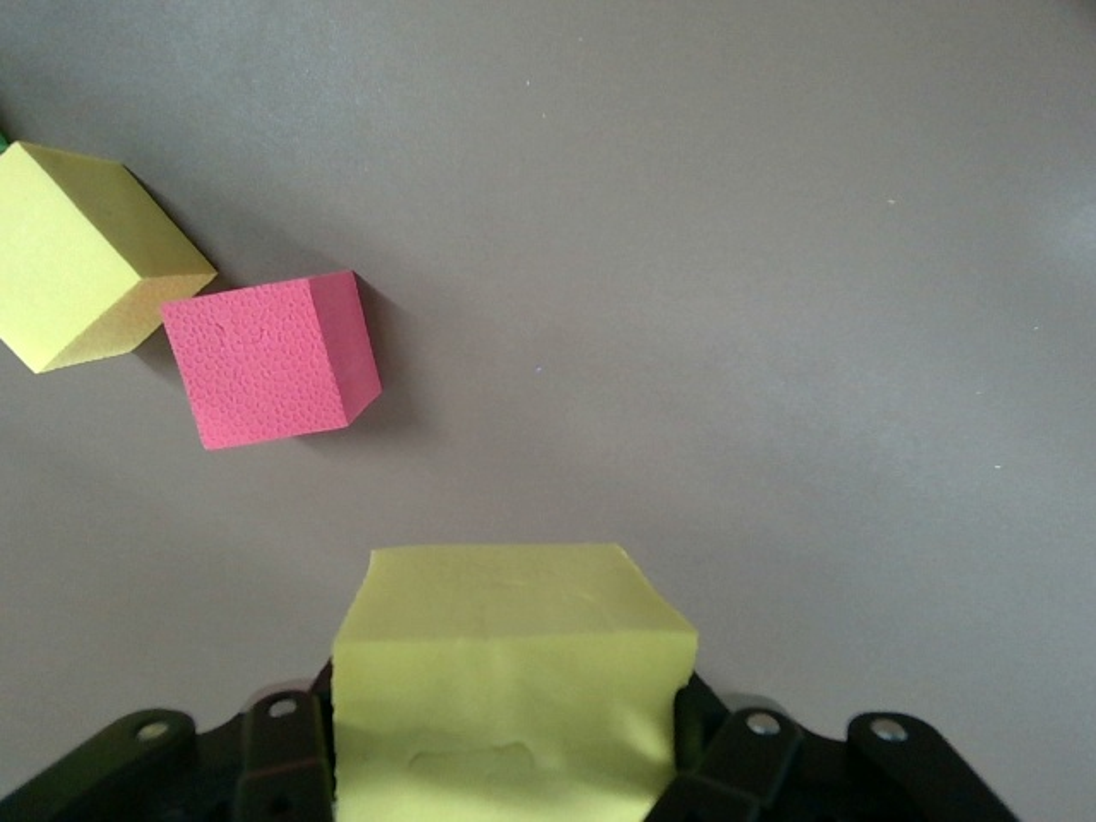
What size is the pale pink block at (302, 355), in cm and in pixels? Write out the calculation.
True span ≈ 7.7 cm
Edge pixels: (184, 378), (369, 343)
Span in pixels = √((369 - 184)² + (378 - 343)²) = 188 px
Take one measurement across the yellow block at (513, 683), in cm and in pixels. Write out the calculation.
True span ≈ 6.2 cm
Edge pixels: (333, 683), (685, 683)
Span in pixels = 685 - 333 = 352 px
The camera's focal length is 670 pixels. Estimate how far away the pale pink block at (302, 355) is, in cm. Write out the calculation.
Distance = focal length · true span / span in pixels = 670 · 7.7 / 188 = 27.4 cm
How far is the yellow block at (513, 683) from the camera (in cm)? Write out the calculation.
Distance = focal length · true span / span in pixels = 670 · 6.2 / 352 = 11.8 cm
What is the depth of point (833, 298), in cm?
31.8
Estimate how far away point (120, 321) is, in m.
0.271
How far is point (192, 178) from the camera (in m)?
0.296
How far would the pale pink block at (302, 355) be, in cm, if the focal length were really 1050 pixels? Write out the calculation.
Distance = focal length · true span / span in pixels = 1050 · 7.7 / 188 = 43.0 cm
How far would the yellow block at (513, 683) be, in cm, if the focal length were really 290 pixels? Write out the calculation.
Distance = focal length · true span / span in pixels = 290 · 6.2 / 352 = 5.1 cm
